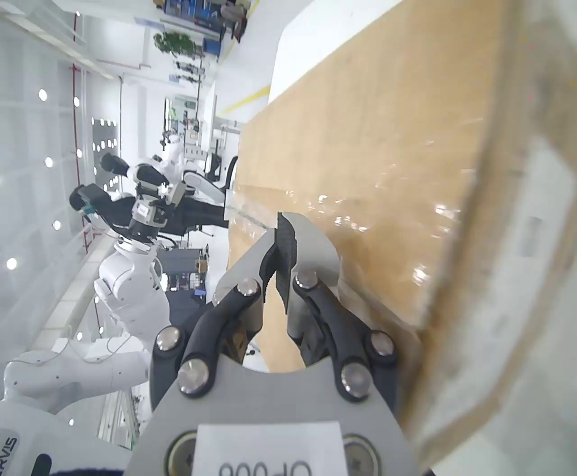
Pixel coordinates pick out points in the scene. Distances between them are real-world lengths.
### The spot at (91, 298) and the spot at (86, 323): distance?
71.5 centimetres

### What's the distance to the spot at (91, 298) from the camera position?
614.7 centimetres

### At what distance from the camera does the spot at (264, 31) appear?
256.0 centimetres

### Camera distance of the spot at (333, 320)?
7.0 centimetres

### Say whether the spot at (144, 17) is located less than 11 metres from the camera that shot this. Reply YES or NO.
YES

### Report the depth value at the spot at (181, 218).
168.4 centimetres

